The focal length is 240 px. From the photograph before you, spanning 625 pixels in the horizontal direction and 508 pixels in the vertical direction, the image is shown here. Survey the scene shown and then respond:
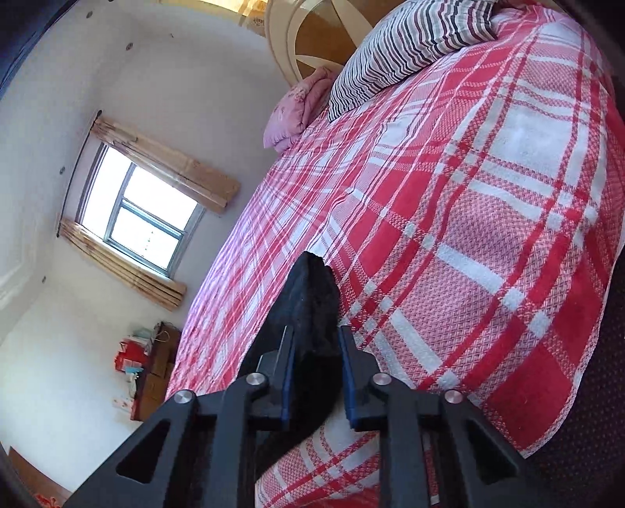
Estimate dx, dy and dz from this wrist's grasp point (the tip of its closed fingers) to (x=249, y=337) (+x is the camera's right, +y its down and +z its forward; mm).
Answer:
(-99, 66, 215)

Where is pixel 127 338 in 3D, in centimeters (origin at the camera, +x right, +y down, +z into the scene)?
(-234.1, 87.1, 224.3)

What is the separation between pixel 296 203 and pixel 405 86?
34.5 cm

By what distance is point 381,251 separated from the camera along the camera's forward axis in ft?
0.456

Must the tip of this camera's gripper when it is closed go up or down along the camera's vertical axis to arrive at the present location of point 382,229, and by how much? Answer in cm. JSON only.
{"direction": "up", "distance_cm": 6.2}

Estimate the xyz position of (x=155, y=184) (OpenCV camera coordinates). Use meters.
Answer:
(-1.697, -0.901, 2.038)

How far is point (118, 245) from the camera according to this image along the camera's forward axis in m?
2.120

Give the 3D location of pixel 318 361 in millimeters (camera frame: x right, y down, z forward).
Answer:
(2, 40, 99)

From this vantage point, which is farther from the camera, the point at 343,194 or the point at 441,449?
the point at 343,194

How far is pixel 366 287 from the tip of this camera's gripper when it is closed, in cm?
3.9

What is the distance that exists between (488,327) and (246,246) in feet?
2.533

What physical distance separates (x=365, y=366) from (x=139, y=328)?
3450mm

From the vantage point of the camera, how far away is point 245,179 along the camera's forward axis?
2.196 metres

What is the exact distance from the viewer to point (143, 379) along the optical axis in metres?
1.747

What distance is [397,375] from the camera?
91mm

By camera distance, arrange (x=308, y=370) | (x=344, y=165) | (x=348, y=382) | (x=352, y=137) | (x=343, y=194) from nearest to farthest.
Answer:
(x=348, y=382) → (x=308, y=370) → (x=343, y=194) → (x=344, y=165) → (x=352, y=137)

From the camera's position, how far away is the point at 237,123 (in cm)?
193.8

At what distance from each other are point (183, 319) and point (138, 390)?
1.144 metres

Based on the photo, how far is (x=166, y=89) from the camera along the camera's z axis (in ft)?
5.093

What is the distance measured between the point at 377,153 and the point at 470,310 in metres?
0.202

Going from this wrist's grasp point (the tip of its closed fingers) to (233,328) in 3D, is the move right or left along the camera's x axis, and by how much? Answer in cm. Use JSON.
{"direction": "left", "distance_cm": 18.1}

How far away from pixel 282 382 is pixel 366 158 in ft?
0.844

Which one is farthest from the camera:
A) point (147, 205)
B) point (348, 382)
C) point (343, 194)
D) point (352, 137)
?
point (147, 205)

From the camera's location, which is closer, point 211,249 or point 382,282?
point 382,282

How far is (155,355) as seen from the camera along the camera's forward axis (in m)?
2.092

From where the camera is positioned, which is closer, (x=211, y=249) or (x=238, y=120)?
(x=238, y=120)

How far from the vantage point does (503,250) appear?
7.1 centimetres
